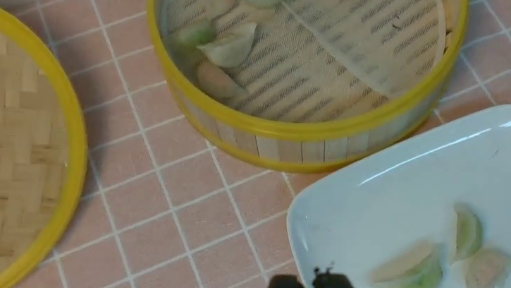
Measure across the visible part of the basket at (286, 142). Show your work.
Real size ≈ 24.3 cm
Edge pixels: (151, 37), (463, 37)
Apparent size = 463 − 151 = 312 px
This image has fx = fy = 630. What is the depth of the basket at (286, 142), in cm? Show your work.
Distance from the camera = focal length × real size ÷ apparent size = 630 × 24.3 ÷ 312 = 49.1 cm
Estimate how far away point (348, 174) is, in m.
0.501
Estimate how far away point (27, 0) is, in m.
0.601
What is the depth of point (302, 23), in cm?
54.9
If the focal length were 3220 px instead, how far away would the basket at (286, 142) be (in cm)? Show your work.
Distance from the camera = focal length × real size ÷ apparent size = 3220 × 24.3 ÷ 312 = 250.8 cm
